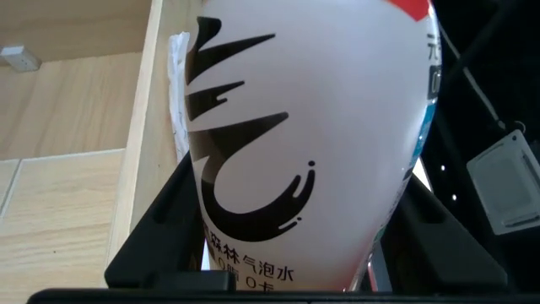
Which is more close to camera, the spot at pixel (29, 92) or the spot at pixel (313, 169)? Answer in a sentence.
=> The spot at pixel (313, 169) sits closer.
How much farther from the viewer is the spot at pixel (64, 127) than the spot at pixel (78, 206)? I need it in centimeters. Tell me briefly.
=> 66.4cm.
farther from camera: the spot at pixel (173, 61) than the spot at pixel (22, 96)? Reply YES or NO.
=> NO
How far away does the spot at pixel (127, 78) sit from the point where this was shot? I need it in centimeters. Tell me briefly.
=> 105.4cm.
